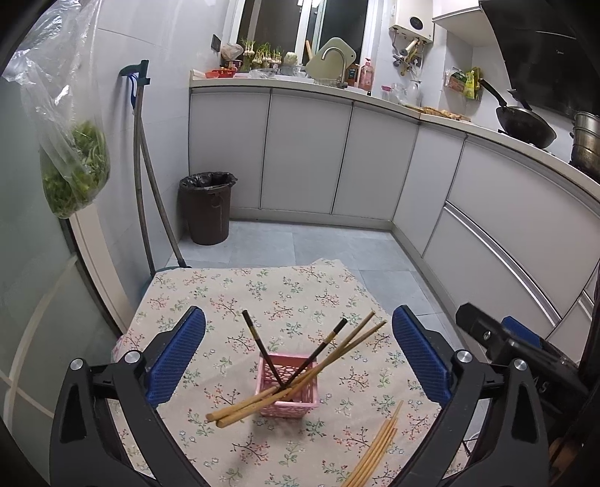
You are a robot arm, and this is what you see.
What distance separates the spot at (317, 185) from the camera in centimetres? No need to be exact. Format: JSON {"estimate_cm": 122}
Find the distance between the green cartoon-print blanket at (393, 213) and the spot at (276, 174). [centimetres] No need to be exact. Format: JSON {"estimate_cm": null}
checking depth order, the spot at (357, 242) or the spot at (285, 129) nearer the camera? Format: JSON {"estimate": "spot at (285, 129)"}
